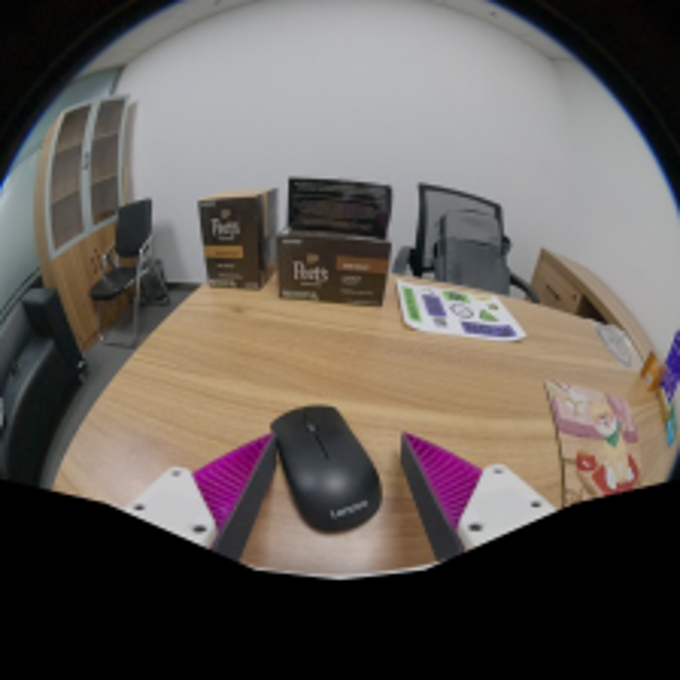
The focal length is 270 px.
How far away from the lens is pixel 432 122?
999 millimetres

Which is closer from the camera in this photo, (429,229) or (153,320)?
(429,229)

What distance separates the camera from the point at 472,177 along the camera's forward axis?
1154 millimetres

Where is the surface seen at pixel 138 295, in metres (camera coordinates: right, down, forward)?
(-1.258, -0.264, 1.274)

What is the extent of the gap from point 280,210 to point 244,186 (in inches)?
11.54

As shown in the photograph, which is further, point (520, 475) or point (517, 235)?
point (517, 235)

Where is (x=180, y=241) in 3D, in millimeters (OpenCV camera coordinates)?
(-1171, -712, 1593)

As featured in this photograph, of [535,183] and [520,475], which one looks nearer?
[520,475]

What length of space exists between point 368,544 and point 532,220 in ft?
5.956

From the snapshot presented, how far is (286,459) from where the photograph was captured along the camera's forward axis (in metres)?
0.157

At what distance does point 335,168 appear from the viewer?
1.253 metres

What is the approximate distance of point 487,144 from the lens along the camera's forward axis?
99.8 centimetres

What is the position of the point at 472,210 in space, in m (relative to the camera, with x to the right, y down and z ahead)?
(0.541, -0.524, 0.903)

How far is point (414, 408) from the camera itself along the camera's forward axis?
238 mm

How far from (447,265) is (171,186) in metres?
1.829

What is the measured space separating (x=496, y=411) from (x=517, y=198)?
1.576 m

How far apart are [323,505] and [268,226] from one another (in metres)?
0.365

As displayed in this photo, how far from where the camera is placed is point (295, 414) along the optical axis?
191 millimetres

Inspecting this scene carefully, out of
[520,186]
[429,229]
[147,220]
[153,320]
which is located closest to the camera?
[429,229]

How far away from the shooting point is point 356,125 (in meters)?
1.082

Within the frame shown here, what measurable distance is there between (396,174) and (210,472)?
1.526 metres

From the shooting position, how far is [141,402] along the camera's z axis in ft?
0.682

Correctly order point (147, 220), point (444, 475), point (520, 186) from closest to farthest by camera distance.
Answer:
point (444, 475), point (520, 186), point (147, 220)
